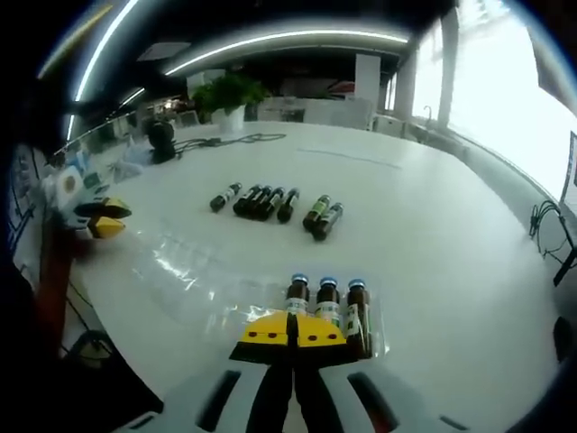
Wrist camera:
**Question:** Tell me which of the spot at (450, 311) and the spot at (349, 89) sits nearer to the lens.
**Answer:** The spot at (450, 311).

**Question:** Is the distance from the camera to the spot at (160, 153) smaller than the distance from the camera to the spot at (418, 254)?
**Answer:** No.

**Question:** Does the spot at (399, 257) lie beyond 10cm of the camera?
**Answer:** Yes.

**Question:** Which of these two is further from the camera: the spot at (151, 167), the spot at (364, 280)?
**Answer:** The spot at (151, 167).

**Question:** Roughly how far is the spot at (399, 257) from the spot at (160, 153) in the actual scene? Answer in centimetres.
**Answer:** 71.1cm.

